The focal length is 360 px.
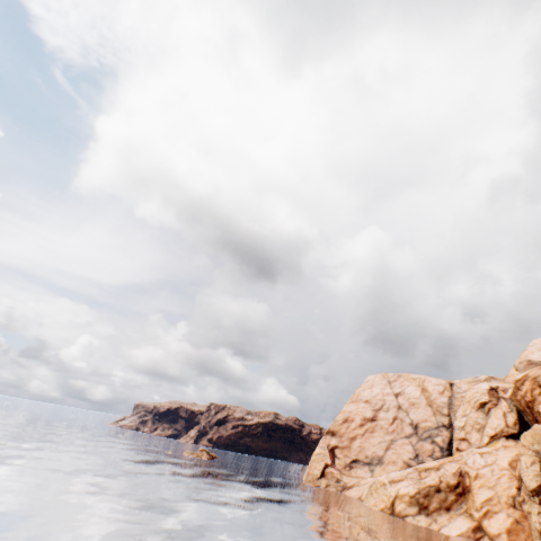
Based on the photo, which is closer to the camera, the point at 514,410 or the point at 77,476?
the point at 77,476

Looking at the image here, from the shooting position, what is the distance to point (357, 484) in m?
61.7

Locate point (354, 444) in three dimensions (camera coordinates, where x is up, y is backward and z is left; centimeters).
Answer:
(-3909, -7482, -1888)

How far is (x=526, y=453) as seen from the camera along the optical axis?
36.4 m

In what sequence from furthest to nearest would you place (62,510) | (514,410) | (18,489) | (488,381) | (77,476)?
(488,381), (514,410), (77,476), (18,489), (62,510)

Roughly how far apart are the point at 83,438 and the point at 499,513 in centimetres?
8007

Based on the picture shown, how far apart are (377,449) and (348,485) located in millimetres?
12615

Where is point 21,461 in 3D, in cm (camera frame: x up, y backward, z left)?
(-2246, -4218, 2837)

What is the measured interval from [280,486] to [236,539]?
3506cm

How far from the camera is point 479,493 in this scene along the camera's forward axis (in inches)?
1695

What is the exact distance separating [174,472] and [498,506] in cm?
4474

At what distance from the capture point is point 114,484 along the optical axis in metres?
37.8

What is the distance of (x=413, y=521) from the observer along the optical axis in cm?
4312

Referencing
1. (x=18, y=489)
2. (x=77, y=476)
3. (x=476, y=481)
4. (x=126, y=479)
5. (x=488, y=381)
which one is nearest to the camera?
(x=18, y=489)

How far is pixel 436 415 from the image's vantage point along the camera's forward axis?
7115 centimetres

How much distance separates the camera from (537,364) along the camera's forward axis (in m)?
69.3

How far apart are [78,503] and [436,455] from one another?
6383 cm

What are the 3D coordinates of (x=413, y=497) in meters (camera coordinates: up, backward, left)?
(-32.11, -45.85, -20.12)

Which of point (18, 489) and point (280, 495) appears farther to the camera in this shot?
point (280, 495)

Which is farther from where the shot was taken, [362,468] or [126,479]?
[362,468]

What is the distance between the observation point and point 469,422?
58030 millimetres

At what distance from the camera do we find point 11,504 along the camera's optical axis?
1010 inches

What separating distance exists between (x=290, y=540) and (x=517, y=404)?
48131 millimetres
